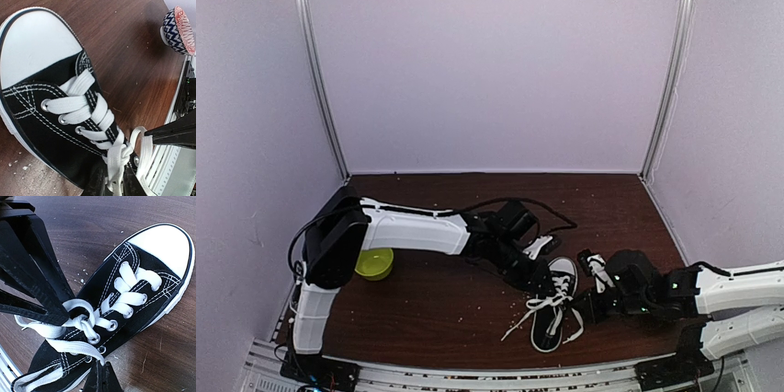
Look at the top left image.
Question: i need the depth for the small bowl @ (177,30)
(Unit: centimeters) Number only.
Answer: 20

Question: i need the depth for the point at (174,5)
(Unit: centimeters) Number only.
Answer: 31

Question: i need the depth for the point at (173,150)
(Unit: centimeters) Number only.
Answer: 28

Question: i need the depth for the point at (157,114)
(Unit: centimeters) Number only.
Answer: 24

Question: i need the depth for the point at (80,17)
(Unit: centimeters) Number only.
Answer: 15

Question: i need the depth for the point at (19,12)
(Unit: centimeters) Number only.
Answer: 8

